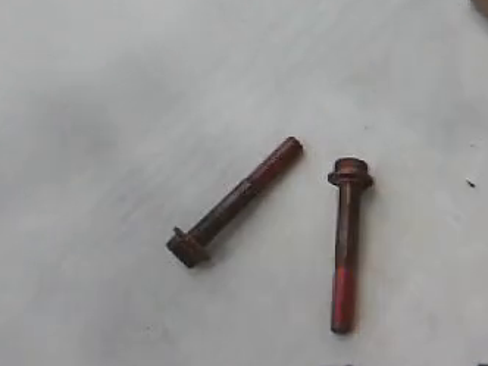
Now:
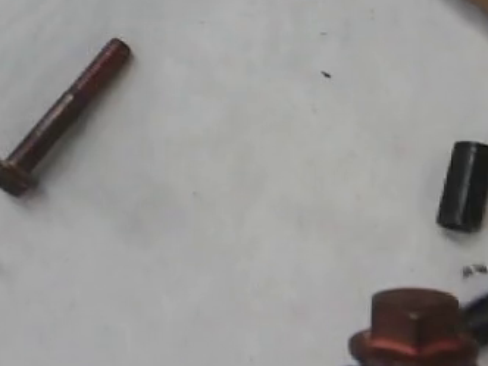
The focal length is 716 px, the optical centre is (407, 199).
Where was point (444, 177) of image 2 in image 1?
out of view
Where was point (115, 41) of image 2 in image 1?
[290, 139]
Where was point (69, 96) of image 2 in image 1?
[246, 183]
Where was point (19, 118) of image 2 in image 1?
[203, 199]
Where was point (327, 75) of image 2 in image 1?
[471, 185]
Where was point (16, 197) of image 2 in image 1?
[189, 268]
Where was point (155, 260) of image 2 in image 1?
[295, 340]
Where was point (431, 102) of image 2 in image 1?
out of view
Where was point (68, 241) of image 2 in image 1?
[224, 313]
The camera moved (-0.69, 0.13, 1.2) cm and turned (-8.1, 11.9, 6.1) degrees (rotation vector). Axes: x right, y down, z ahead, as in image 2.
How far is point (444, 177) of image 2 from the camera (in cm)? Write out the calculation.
Match in image 1: out of view, so can't triangulate
Estimated depth ≈ 28.9 cm
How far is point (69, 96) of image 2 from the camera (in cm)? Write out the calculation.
Match in image 1: (246, 183)
Lens distortion: small
Without the rotation = (246, 183) rotated by (8.1, -11.9, -6.1) degrees = (70, 103)
Shift in y = 103 − 96 = 7 px, too small to triangulate
Estimated depth ≈ 28.1 cm
